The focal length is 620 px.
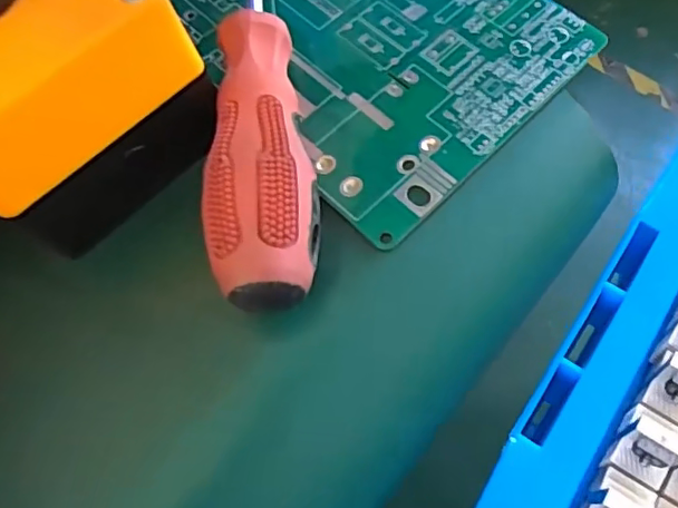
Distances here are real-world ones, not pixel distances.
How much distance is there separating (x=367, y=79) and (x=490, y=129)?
5.0 cm

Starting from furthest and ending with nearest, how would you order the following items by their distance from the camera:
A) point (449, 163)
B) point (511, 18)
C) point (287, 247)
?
point (511, 18)
point (449, 163)
point (287, 247)

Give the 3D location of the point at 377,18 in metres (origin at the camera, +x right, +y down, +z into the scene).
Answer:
(0.016, -0.093, 0.242)

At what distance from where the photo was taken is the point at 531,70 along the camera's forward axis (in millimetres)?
221

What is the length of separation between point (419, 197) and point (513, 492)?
115mm

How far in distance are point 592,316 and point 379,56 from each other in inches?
5.40

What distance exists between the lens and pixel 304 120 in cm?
22.4

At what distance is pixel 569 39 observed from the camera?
22.4 centimetres

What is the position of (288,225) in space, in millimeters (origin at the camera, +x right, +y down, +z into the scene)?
(-12, -8, 179)

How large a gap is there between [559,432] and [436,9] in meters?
0.17

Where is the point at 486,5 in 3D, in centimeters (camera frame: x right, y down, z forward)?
(5.9, -9.9, 23.6)

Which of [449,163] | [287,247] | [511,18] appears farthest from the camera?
[511,18]

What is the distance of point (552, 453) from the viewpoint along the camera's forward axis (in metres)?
0.23

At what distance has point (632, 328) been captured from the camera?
0.24 metres

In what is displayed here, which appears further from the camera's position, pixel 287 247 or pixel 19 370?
pixel 19 370

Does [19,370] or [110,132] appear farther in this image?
[19,370]

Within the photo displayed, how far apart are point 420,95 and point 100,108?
10.3 centimetres

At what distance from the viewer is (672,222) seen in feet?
0.82

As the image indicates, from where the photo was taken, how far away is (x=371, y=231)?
8.11 inches

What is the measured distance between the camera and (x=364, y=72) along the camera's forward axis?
0.760ft

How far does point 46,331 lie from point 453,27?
6.95 inches

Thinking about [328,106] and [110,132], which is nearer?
[110,132]

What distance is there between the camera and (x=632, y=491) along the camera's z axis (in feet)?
0.91
